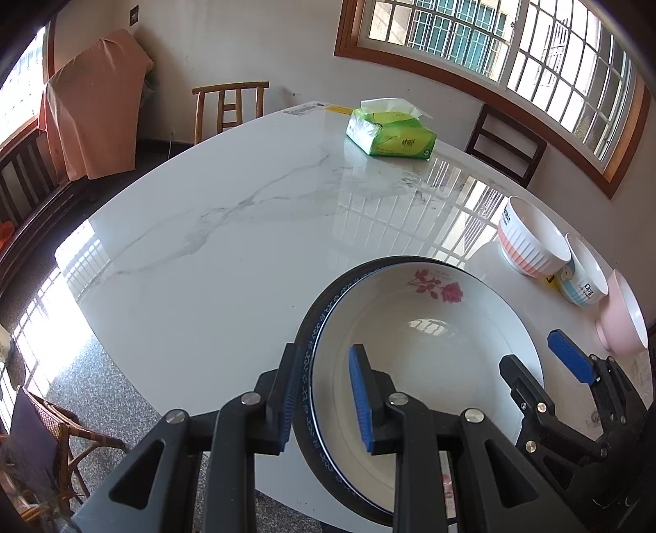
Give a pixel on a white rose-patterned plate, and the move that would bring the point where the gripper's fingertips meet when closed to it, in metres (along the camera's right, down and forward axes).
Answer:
[427, 349], offset (0.074, 0.012, 0.034)

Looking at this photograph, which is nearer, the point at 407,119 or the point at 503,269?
the point at 503,269

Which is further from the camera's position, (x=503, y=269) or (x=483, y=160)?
(x=483, y=160)

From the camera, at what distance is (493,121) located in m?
0.71

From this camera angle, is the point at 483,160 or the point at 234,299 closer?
the point at 234,299

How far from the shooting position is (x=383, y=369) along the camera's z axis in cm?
15.1

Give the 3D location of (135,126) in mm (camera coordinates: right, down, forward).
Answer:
(-1342, -1118, 1141)

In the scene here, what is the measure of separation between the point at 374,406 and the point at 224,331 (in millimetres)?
129

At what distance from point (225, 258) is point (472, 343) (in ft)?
0.71

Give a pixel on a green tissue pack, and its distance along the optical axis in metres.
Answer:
(390, 135), 0.332 metres

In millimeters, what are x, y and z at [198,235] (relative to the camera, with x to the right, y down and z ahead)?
(-121, -46, 220)

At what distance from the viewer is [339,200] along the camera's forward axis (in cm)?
27.5

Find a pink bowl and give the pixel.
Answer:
(623, 316)

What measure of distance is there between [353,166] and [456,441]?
1.138 ft

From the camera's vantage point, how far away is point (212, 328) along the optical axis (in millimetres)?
169

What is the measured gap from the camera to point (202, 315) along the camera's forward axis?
0.570 ft

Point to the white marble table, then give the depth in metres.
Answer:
[213,230], 0.226 metres

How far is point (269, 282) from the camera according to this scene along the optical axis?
0.20 meters

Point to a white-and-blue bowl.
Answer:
[584,275]

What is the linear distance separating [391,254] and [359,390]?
0.17 m

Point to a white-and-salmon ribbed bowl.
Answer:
(533, 242)

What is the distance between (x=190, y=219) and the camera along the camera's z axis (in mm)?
233

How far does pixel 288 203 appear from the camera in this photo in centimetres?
26.1
